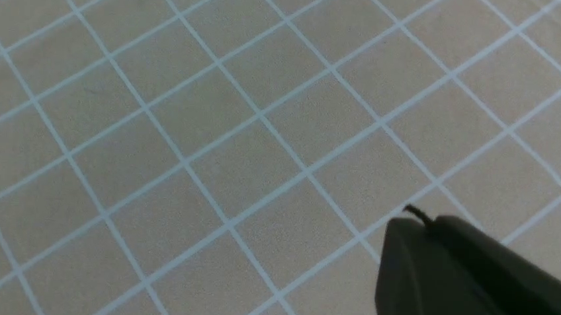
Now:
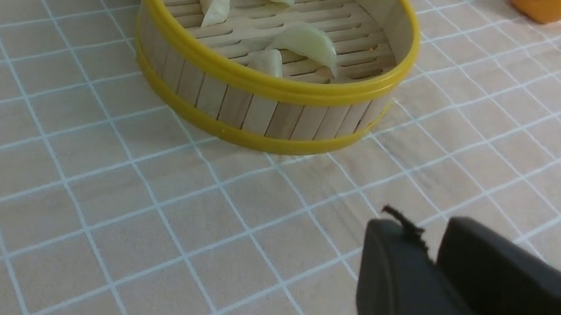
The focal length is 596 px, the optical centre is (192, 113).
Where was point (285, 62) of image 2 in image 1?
out of view
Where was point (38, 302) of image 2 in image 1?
[152, 92]
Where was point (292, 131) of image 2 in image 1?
out of view
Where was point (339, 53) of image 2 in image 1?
out of view
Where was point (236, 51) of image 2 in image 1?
out of view
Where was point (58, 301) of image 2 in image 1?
[169, 87]
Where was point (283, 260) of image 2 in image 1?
[396, 0]
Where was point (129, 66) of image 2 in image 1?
out of view
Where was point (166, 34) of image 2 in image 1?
out of view
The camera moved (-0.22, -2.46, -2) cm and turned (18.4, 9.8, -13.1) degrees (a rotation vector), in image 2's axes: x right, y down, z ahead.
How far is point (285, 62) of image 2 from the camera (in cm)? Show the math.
Same point in image 1: out of view, so can't triangulate
Estimated depth ≈ 46.4 cm
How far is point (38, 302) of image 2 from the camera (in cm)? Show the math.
Same point in image 1: (152, 92)
Lens distortion: small
Without the rotation = (152, 92) rotated by (-18.4, -9.8, 13.1) degrees = (27, 267)
Shift in y = 267 - 302 = -35 px
Pixels from centre = 267 - 113 = 154 px
Depth = (focal length * move down - pixels from centre * move ahead) / shift = (596 * (-2.46) - 154 * (-2)) / (-35) = (-1466.16 - (-308)) / (-35) = -1158.16 / (-35) = 33.1 cm
